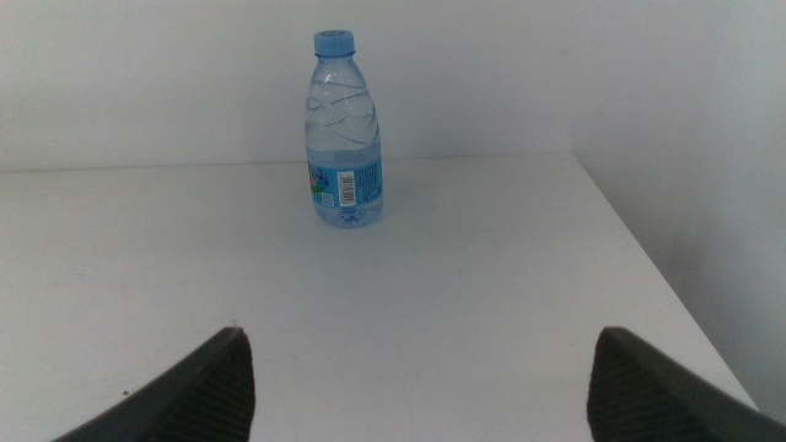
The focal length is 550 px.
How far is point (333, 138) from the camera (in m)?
0.465
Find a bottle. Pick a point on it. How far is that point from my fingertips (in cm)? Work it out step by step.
Where the fingertips would meet: pixel (419, 373), depth ≈ 11.9 cm
Bottle: pixel (342, 128), depth ≈ 46.2 cm
Forward = object depth − fingertip depth = 46.2 − 11.9 = 34.3 cm
Right of the fingertips ≈ -4.3 cm
Down from the fingertips ≈ -11.2 cm
Distance = √(forward² + right² + down²) = √(34.3² + (-4.3)² + (-11.2)²) = 36.3 cm
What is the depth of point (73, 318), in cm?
40.3
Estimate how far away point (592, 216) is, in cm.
51.3
